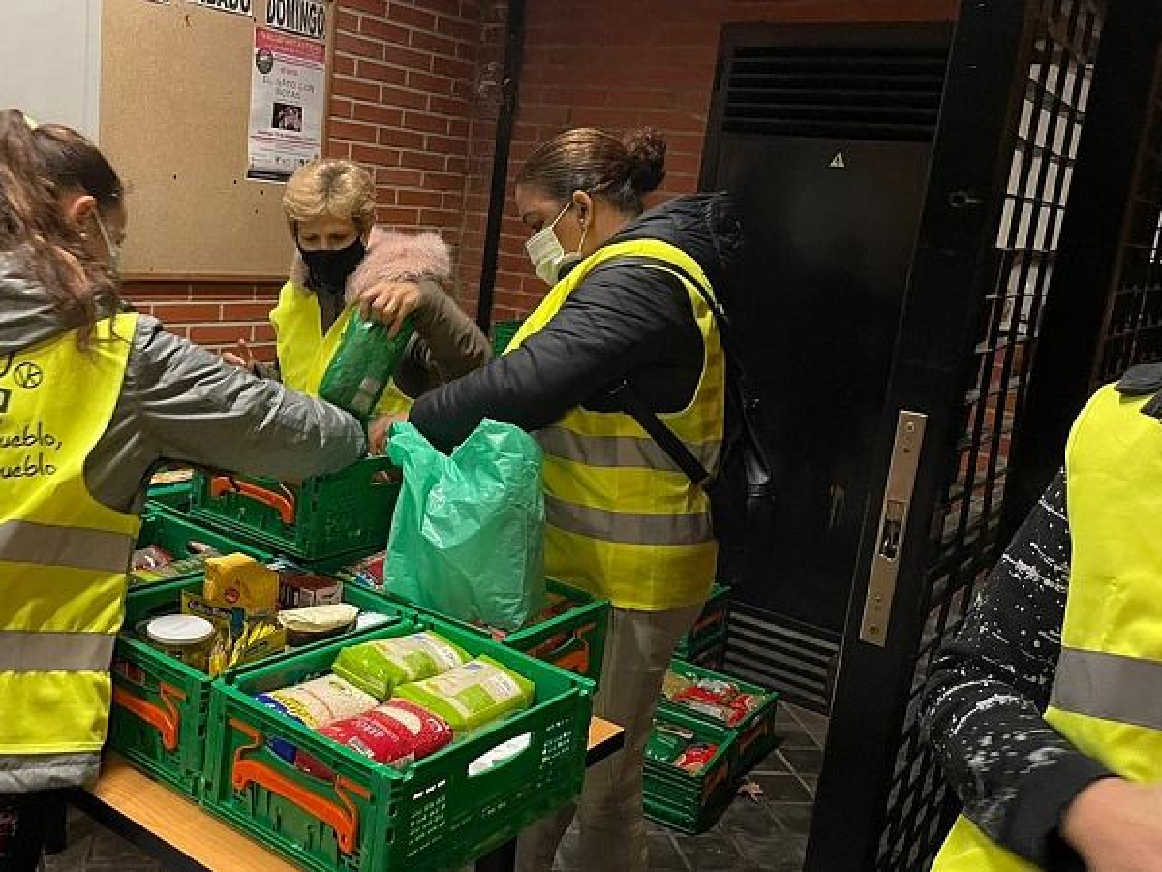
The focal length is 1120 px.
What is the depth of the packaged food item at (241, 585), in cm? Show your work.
Opposite edges: (203, 584), (280, 584)
Physical size ≈ 11.2 cm
Size in pixels = 280 - 203 = 77 px
Depth = focal length · physical size / size in pixels = 1120 · 11.2 / 77 = 162.9 cm
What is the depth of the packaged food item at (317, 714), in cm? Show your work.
Opposite edges: (275, 753), (366, 692)
Physical size ≈ 13.8 cm
Size in pixels = √((366 - 275)² + (753 - 692)²) = 110 px
Depth = focal length · physical size / size in pixels = 1120 · 13.8 / 110 = 140.5 cm
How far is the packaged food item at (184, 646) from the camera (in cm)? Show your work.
Opposite edges: (143, 624), (210, 655)
Physical size ≈ 10.1 cm
Size in pixels = √((210 - 143)² + (655 - 624)²) = 74 px
Depth = focal length · physical size / size in pixels = 1120 · 10.1 / 74 = 152.9 cm
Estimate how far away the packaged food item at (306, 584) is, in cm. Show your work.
Opposite edges: (279, 587), (344, 585)
Physical size ≈ 10.4 cm
Size in pixels = √((344 - 279)² + (587 - 585)²) = 65 px
Depth = focal length · physical size / size in pixels = 1120 · 10.4 / 65 = 179.2 cm
